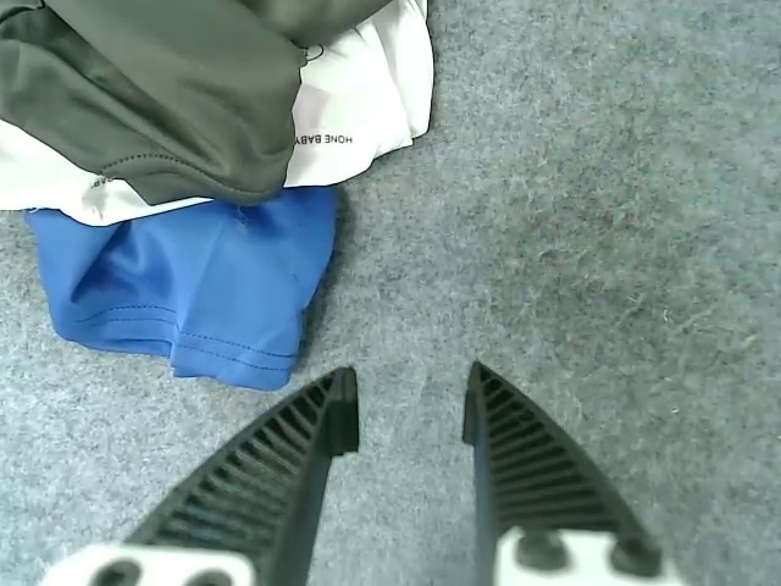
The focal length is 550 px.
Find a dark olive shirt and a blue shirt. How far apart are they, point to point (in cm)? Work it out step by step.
Dark olive shirt: pixel (147, 87), depth ~ 20.0 cm
Blue shirt: pixel (197, 293), depth ~ 23.3 cm
Gap in the image plane ~ 7.5 cm
Depth gap = 23.3 - 20.0 = 3.3 cm
Distance = sqrt(gap in the image plane**2 + depth gap**2) = sqrt(7.5**2 + 3.3**2) = 8.2 cm
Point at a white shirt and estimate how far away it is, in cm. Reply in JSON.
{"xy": [360, 110], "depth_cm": 24.8}
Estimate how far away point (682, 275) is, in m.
0.263
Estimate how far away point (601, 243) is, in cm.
26.6
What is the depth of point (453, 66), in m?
0.279
